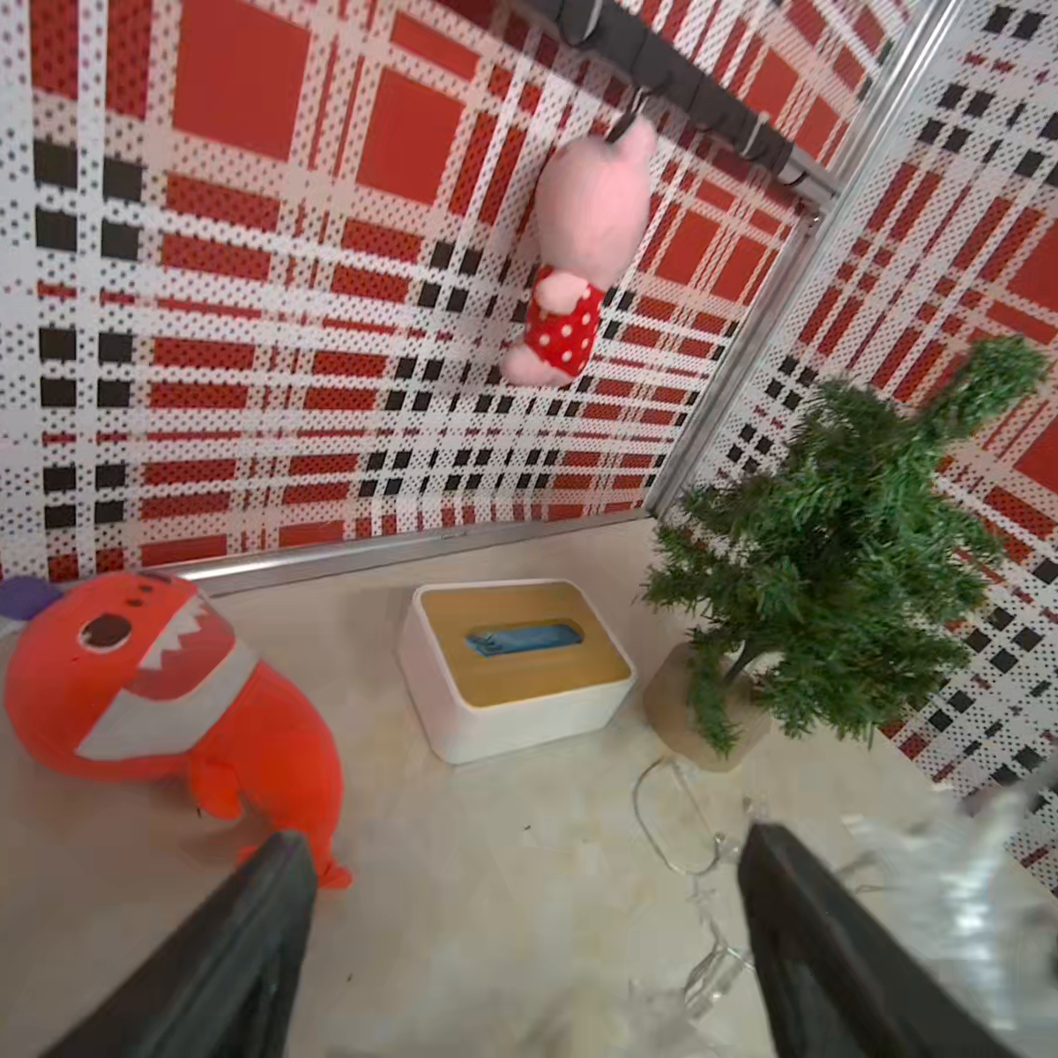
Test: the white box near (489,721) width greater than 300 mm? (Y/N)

N

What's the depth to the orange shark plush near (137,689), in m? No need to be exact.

0.31 m

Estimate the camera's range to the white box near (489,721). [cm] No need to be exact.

43 cm

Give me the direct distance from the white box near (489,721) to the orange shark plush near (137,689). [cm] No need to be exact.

22 cm

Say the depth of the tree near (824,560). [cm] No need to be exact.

46 cm

